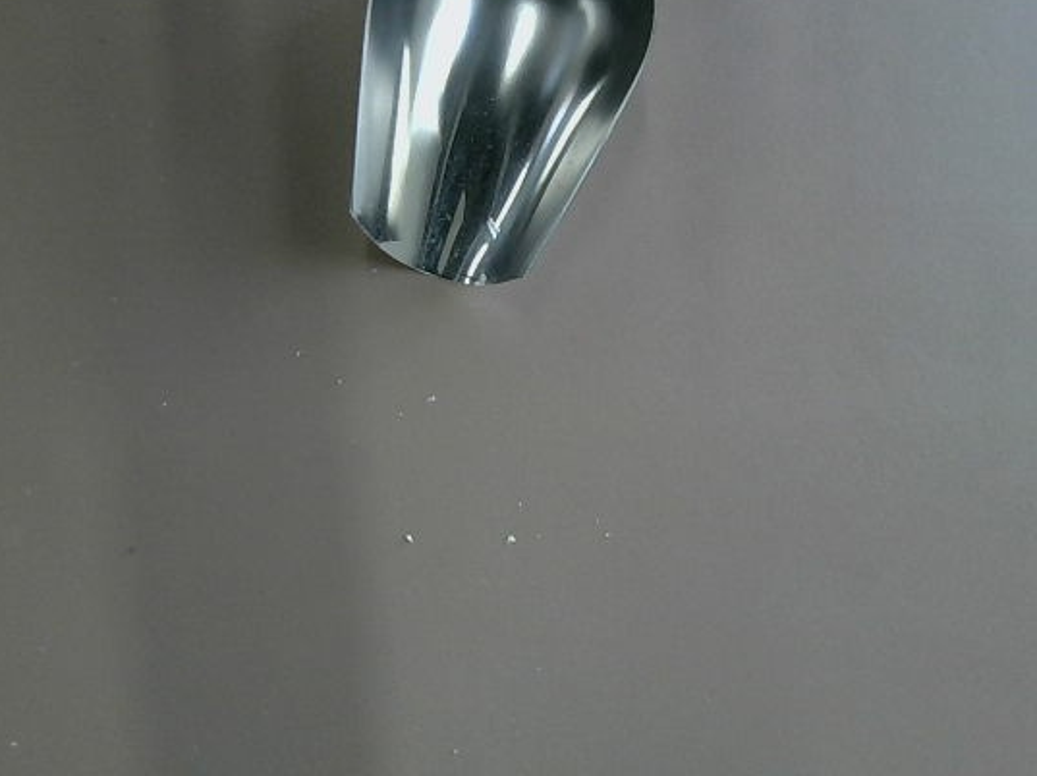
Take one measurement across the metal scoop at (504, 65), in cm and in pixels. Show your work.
Actual size ≈ 9.5 cm
Endpoints: (361, 54), (638, 76)
Size in the image = sqrt((638 - 361)^2 + (76 - 54)^2) = 278 px
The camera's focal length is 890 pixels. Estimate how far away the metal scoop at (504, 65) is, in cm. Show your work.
Depth = focal length * actual size / size in the image = 890 * 9.5 / 278 = 30.4 cm
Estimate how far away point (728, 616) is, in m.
0.352
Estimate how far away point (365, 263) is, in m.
0.340
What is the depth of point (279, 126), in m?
0.336
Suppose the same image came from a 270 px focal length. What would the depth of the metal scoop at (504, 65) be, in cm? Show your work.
Depth = focal length * actual size / size in the image = 270 * 9.5 / 278 = 9.2 cm
